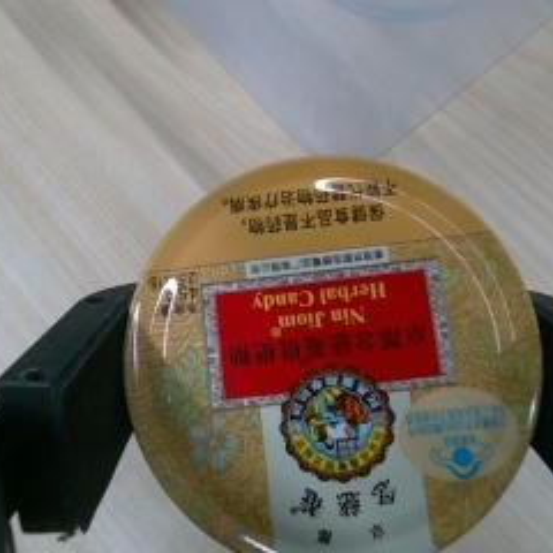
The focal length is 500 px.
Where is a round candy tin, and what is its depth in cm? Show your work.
Pixel: (335, 362)
Edges: (127, 353), (540, 353)
Size in the image = 540 - 127 = 413 px
True size ≈ 6.4 cm
Distance from the camera = focal length * true size / size in the image = 500 * 6.4 / 413 = 7.7 cm
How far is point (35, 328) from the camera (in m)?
0.198
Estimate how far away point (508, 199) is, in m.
0.220
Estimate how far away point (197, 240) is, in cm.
8.0
